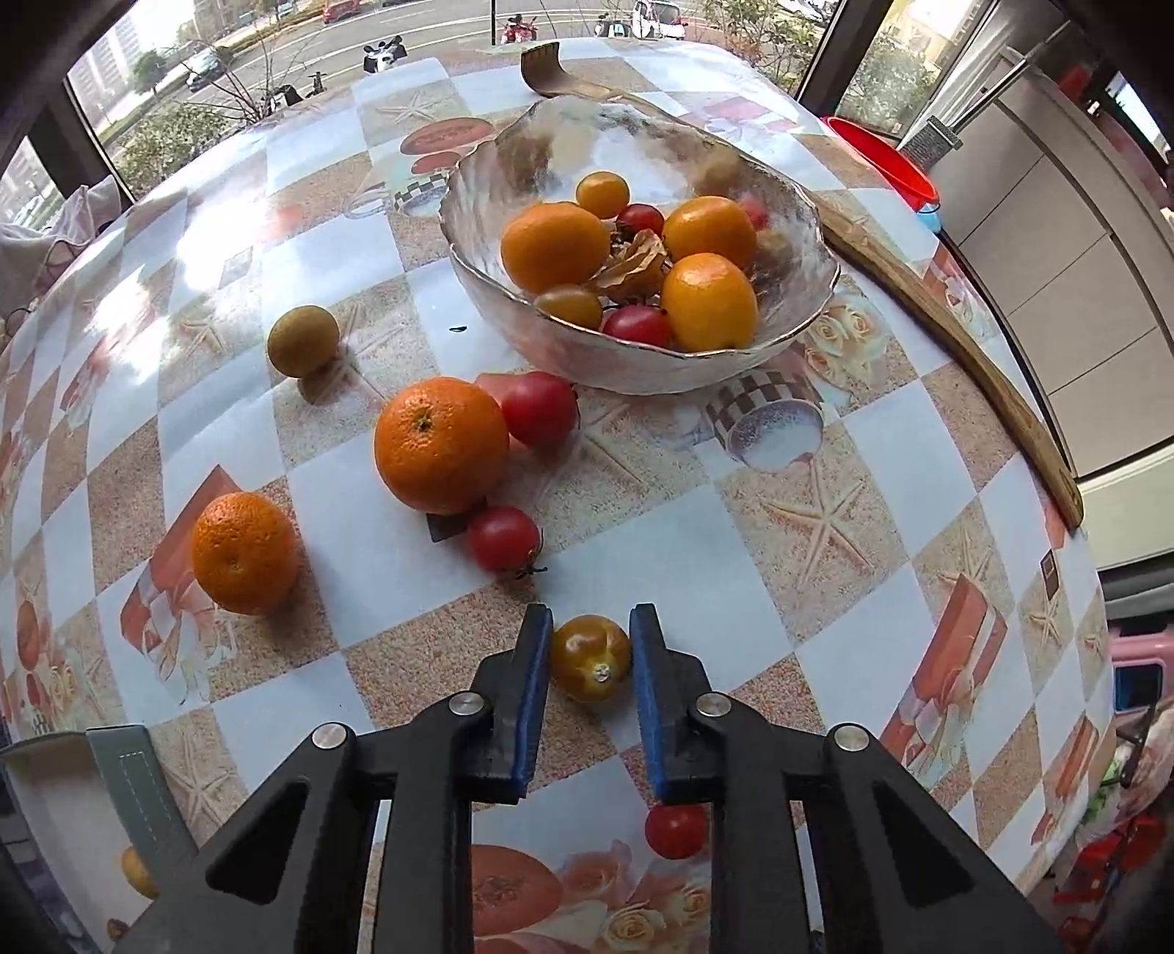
Input: width of the red tomato @ 540,405? In meters, please. Number only.
Output: 0.022
